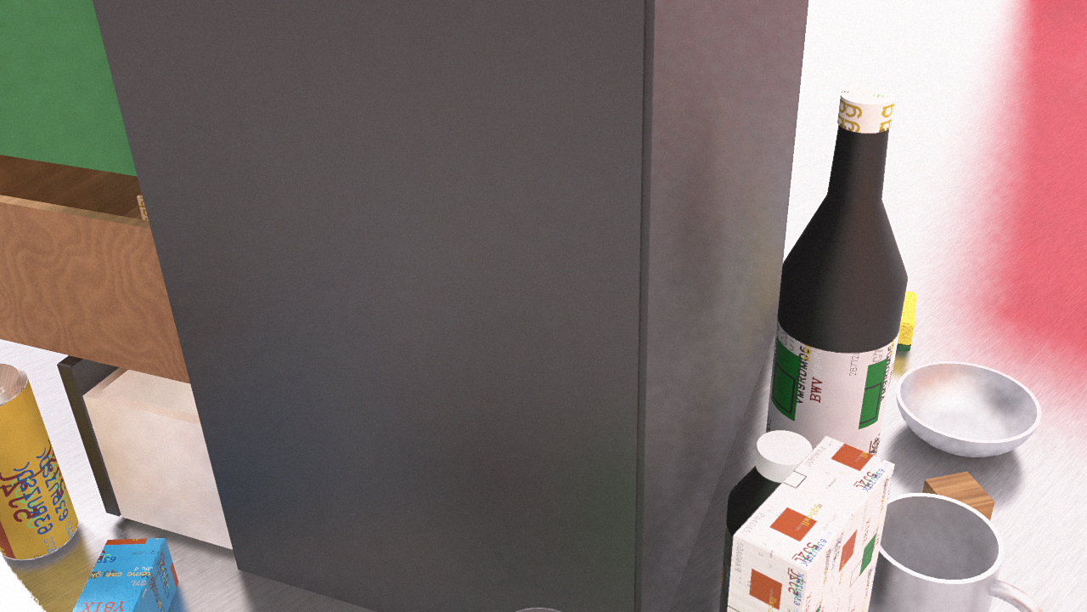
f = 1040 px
[request] Compute the depth of the bottle at pixel (842, 293) in camera coordinates.
[reply] 62.0 cm
[request] Compute the depth of the point at (35, 86) in camera coordinates.
[reply] 56.5 cm
[request] Compute the depth of the bowl at pixel (967, 408) in camera coordinates.
[reply] 82.2 cm
